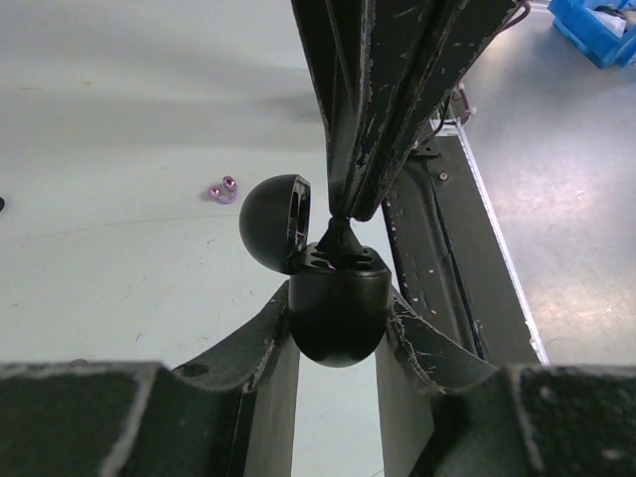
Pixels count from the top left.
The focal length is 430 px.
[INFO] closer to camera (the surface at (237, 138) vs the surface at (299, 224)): the surface at (299, 224)
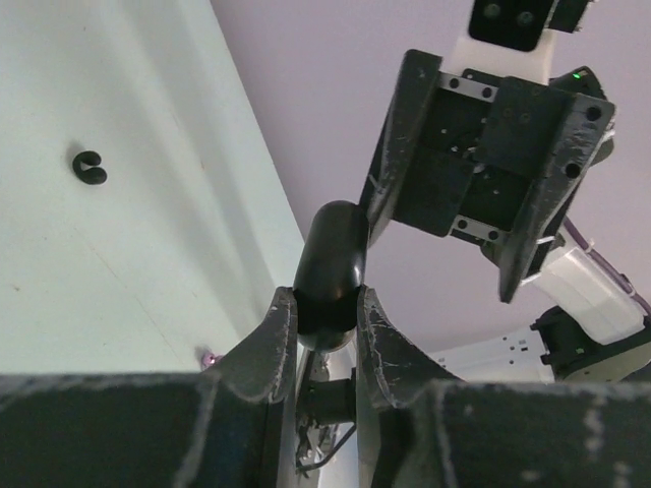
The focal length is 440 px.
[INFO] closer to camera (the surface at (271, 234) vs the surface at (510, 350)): the surface at (510, 350)
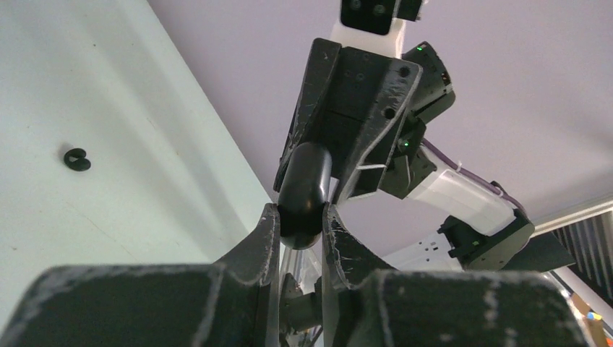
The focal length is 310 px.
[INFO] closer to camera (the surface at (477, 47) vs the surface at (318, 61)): the surface at (318, 61)
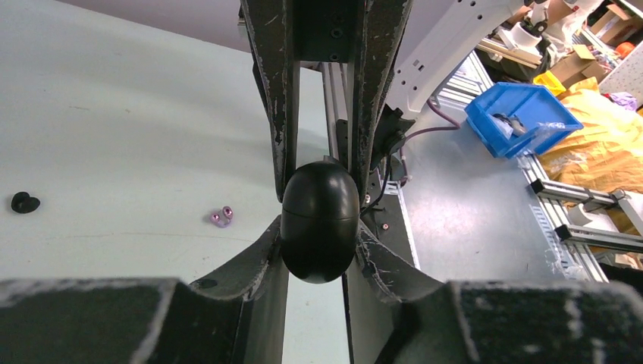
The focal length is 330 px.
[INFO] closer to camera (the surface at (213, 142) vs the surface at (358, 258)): the surface at (358, 258)
